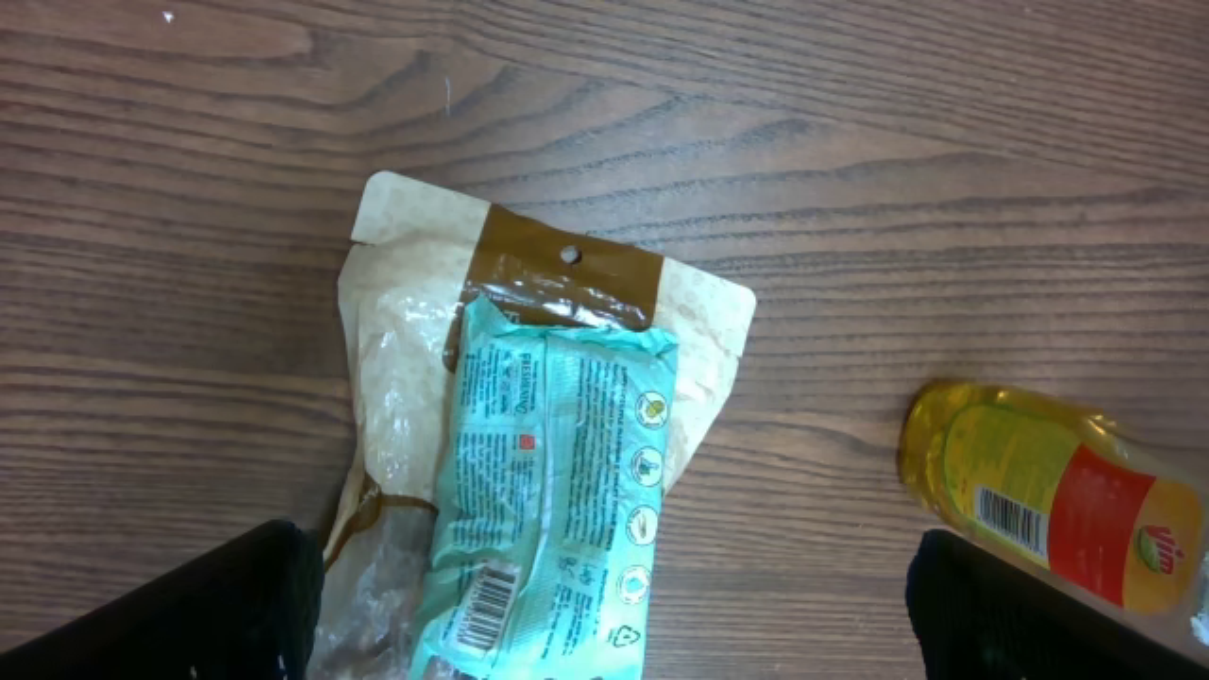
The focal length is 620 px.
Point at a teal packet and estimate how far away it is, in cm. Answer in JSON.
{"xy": [531, 614], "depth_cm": 19.7}
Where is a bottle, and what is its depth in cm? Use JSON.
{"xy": [1022, 465], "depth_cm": 22.2}
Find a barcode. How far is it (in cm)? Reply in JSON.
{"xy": [1017, 522], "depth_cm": 22.3}
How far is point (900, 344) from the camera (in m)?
0.266
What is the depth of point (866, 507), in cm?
27.4
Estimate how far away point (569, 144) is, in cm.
23.0
